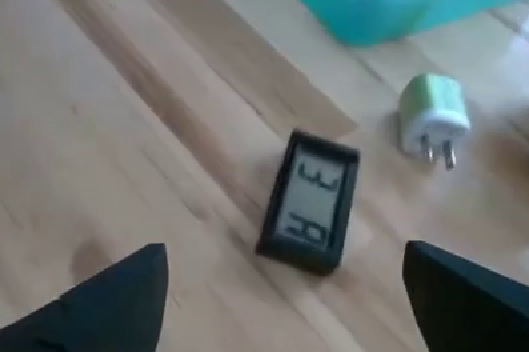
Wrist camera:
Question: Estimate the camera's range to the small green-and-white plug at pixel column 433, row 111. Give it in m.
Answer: 0.214 m, roughly.

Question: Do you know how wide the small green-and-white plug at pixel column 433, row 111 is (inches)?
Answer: 1.5 in, roughly.

